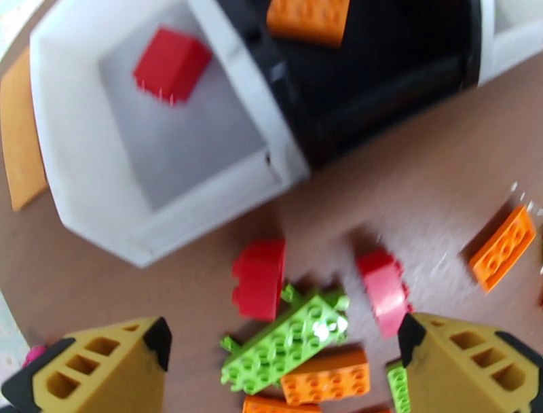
Checking: how far is the red brick @ [260, 279] from my camera right now, in centimeters? Just the number. 13.6
Find the depth of point [159, 109]. [centimeters] Just the number. 17.9
Find the distance between the long green brick @ [286, 343] and the camera. [centimeters] Just the number. 16.6
Which of point [354, 213] and point [288, 181] is the camera farther from? point [354, 213]
Please verify whether the lens is less than 31 cm from point [279, 349]. Yes
For point [260, 206] and point [146, 252], whose distance to the camera is larger? point [260, 206]
Work out how far point [393, 117] is from the red brick @ [260, 279]. [centimeters] Just the number. 10.7
